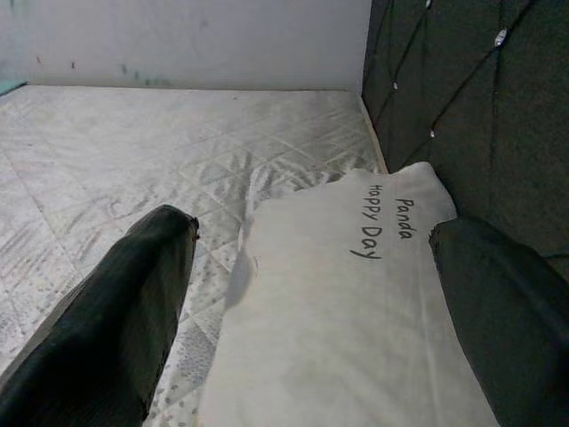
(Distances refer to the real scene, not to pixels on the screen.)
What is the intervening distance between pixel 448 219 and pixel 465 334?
39.6 cm

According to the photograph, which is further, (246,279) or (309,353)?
(246,279)

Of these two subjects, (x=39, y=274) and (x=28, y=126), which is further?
(x=28, y=126)

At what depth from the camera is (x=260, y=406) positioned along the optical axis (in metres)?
0.284

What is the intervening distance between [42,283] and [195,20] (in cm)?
90.8

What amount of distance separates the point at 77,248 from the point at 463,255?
0.687m

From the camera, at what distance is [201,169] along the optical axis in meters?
0.841

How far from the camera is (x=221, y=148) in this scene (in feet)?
3.001

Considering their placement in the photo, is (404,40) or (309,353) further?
(404,40)

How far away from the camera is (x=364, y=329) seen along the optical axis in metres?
0.317

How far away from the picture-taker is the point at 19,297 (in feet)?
1.821

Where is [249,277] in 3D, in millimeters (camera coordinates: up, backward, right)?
(-80, -432, -42)

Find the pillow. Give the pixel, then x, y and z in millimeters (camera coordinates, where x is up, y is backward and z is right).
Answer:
(347,311), at (-94, -333, 57)

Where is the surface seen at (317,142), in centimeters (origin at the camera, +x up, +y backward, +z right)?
(17.2, -93.2, 8.4)

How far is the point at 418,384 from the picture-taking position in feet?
0.905

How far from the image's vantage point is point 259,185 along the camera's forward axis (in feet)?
2.590

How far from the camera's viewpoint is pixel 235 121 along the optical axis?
3.383 ft

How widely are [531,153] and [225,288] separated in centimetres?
43.6
